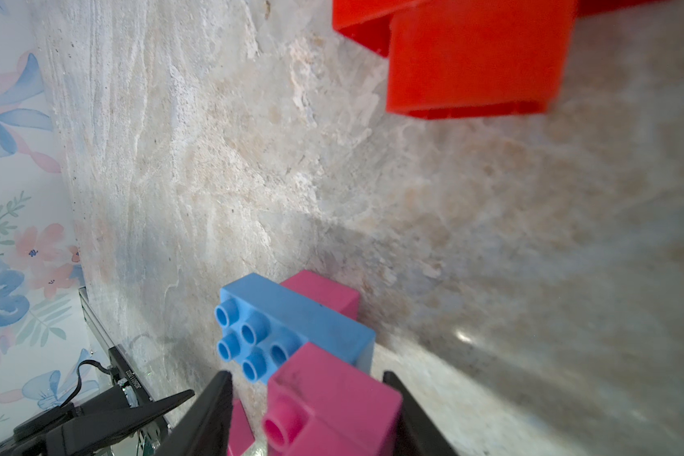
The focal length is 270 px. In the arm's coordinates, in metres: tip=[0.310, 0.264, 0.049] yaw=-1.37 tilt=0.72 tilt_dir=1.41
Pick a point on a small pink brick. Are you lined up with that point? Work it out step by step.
Small pink brick: at (337, 296)
Where the gripper would land if lowered vertically: (364, 336)
Error right in the image ≈ -0.010 m
Error up in the image ≈ 0.018 m
Image right, in the arm's axes = (cos(yaw), sin(yaw)) = (cos(-1.37), sin(-1.37)) = (0.199, -0.980)
Image up, in the arm's axes = (-sin(yaw), cos(yaw)) = (0.980, 0.199)
Move = error right * image right + error up * image up = -0.010 * (0.199, -0.980) + 0.018 * (0.980, 0.199) = (0.016, 0.013) m
Target = tip + move = (0.310, 0.264) + (0.016, 0.013) = (0.326, 0.277) m
Length of the move = sqrt(0.016^2 + 0.013^2) = 0.021 m
Lined up (within 0.02 m)? 0.021 >= 0.02, so no
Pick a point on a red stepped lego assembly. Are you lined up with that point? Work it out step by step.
Red stepped lego assembly: at (475, 43)
Where the gripper would land if lowered vertically: (364, 336)
Error right in the image ≈ 0.038 m
Error up in the image ≈ 0.091 m
Image right, in the arm's axes = (cos(yaw), sin(yaw)) = (cos(-1.37), sin(-1.37)) = (0.199, -0.980)
Image up, in the arm's axes = (-sin(yaw), cos(yaw)) = (0.980, 0.199)
Move = error right * image right + error up * image up = 0.038 * (0.199, -0.980) + 0.091 * (0.980, 0.199) = (0.097, -0.019) m
Target = tip + move = (0.310, 0.264) + (0.097, -0.019) = (0.407, 0.245) m
Length of the move = sqrt(0.097^2 + (-0.019)^2) = 0.099 m
Lined up (within 0.02 m)? 0.099 >= 0.02, so no
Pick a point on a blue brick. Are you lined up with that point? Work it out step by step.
Blue brick: at (269, 320)
Where the gripper would land if lowered vertically: (364, 336)
Error right in the image ≈ -0.020 m
Error up in the image ≈ 0.017 m
Image right, in the arm's axes = (cos(yaw), sin(yaw)) = (cos(-1.37), sin(-1.37)) = (0.199, -0.980)
Image up, in the arm's axes = (-sin(yaw), cos(yaw)) = (0.980, 0.199)
Move = error right * image right + error up * image up = -0.020 * (0.199, -0.980) + 0.017 * (0.980, 0.199) = (0.013, 0.023) m
Target = tip + move = (0.310, 0.264) + (0.013, 0.023) = (0.323, 0.287) m
Length of the move = sqrt(0.013^2 + 0.023^2) = 0.026 m
Lined up (within 0.02 m)? 0.026 >= 0.02, so no
